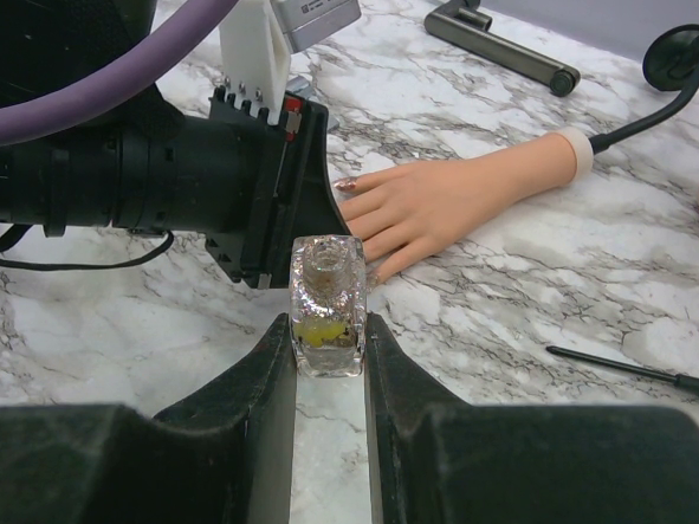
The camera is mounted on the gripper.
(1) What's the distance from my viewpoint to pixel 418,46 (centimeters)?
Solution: Close to 54.8 cm.
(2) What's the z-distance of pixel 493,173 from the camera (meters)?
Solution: The depth is 0.364 m.
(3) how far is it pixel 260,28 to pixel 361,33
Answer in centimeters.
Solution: They're about 41.1 cm apart.
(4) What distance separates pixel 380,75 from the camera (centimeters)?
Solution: Looks like 51.0 cm.
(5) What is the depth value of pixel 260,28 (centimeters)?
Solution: I'd estimate 19.5 cm.
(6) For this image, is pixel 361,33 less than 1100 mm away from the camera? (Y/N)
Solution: Y
